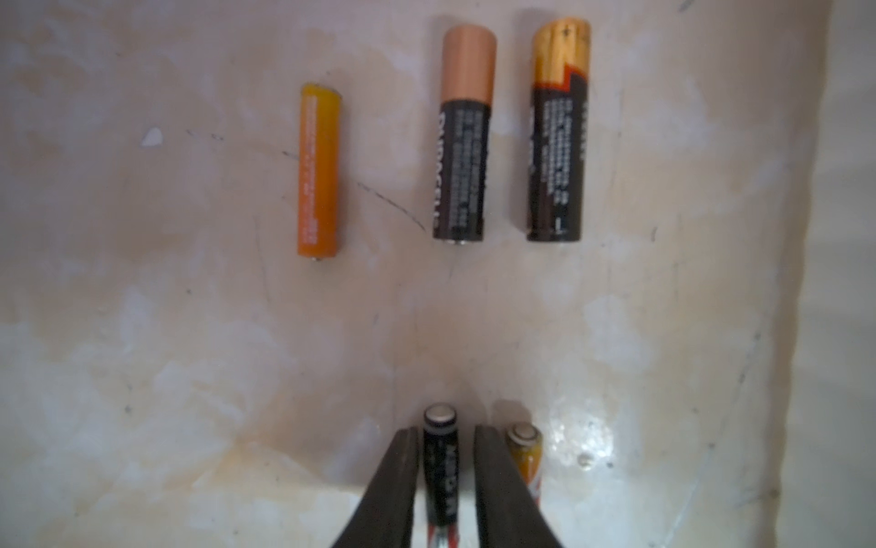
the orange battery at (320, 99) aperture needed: 1 cm.
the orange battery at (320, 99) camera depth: 8 cm.
